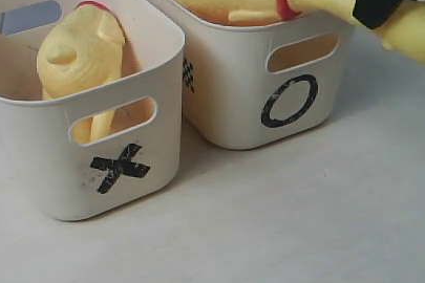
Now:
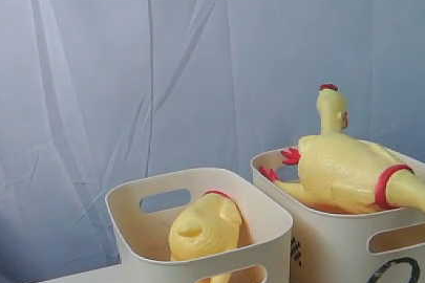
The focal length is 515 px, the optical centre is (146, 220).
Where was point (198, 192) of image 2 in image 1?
[70, 3]
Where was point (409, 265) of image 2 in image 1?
[308, 83]
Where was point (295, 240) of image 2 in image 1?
[187, 61]
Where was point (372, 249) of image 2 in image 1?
[270, 68]
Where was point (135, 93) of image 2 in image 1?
out of view
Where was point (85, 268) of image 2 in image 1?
out of view
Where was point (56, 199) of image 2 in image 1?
out of view
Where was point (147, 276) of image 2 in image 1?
[12, 121]
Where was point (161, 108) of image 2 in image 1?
out of view
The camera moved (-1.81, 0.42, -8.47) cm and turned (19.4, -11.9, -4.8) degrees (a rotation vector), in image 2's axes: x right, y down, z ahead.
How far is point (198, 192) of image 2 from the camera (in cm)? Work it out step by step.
Match in image 1: (70, 3)
Lens distortion: small
Without the rotation = (70, 3) rotated by (-19.4, 11.9, 4.8) degrees = (190, 189)
Parallax in x = 190 - 198 = -8 px, too small to triangulate
Estimated depth: about 72.6 cm
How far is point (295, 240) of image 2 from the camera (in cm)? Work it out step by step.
Match in image 1: (187, 61)
Lens distortion: small
Without the rotation = (187, 61) rotated by (-19.4, 11.9, 4.8) degrees = (301, 246)
Parallax in x = 301 - 295 = 6 px, too small to triangulate
Estimated depth: about 61.5 cm
